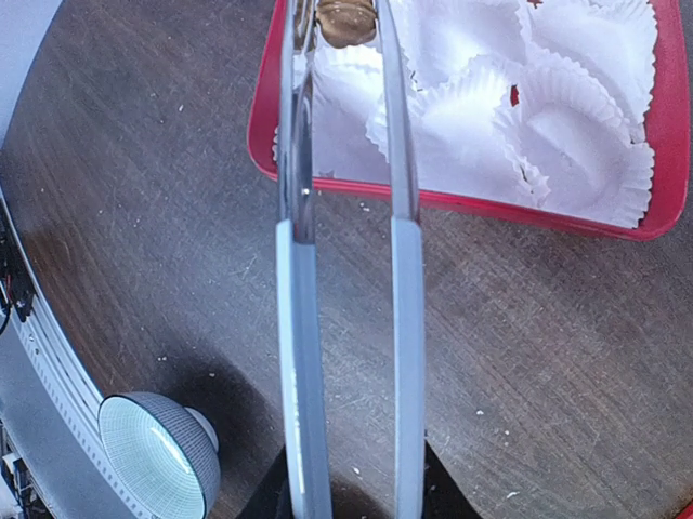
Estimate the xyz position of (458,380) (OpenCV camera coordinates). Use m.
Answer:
(0.058, 0.067, 0.187)

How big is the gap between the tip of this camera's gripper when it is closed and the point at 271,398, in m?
0.15

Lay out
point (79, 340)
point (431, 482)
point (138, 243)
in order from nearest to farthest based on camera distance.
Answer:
point (431, 482) → point (138, 243) → point (79, 340)

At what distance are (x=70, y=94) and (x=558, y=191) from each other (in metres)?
0.44

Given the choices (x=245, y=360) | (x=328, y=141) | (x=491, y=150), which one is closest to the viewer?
(x=491, y=150)

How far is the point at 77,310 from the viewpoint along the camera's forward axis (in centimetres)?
30.0

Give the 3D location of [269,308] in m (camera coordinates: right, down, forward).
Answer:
(-0.051, 0.032, 0.221)

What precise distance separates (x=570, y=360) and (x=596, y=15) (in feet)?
0.58

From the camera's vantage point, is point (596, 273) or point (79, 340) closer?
point (596, 273)

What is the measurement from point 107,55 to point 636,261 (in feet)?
1.46

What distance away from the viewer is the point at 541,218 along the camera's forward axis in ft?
0.39

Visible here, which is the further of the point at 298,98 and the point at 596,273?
the point at 596,273

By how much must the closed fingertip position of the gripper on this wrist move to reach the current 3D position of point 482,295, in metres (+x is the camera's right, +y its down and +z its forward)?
(0.065, -0.035, 0.088)

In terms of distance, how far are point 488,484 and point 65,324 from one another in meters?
0.42

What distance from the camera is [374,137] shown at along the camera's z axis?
16.7 centimetres

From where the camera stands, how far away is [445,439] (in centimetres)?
19.2

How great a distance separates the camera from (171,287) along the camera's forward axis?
0.25m

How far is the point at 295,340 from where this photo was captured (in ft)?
0.20

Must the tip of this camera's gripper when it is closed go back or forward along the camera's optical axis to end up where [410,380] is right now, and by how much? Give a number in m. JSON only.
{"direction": "back", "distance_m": 0.034}

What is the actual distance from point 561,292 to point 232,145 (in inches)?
8.33

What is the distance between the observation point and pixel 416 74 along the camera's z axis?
159 mm

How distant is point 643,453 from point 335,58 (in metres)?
0.29

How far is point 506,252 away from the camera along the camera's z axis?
0.17 meters

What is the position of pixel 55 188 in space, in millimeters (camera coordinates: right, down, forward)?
(-319, -74, 302)

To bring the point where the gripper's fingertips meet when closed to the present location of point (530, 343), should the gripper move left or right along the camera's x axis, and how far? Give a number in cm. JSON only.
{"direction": "right", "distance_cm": 9.2}

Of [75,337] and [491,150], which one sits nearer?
[491,150]

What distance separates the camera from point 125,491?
308 millimetres
